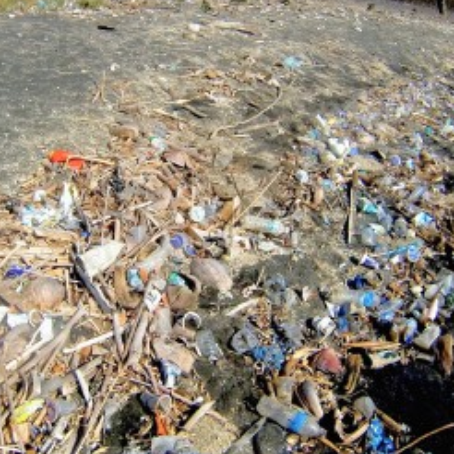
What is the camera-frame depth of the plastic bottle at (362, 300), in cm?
293.2
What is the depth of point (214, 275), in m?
2.855
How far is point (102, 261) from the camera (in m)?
2.689
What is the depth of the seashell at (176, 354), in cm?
244.6
